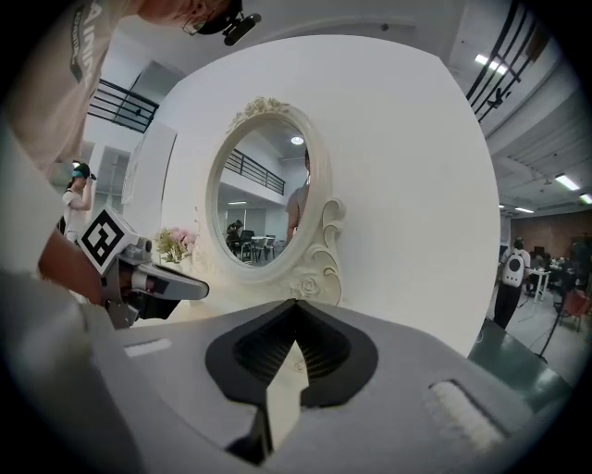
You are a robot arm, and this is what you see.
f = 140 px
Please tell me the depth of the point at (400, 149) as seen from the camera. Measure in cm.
29.8cm
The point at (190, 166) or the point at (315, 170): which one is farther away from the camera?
the point at (190, 166)
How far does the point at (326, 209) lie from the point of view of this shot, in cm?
33.9cm
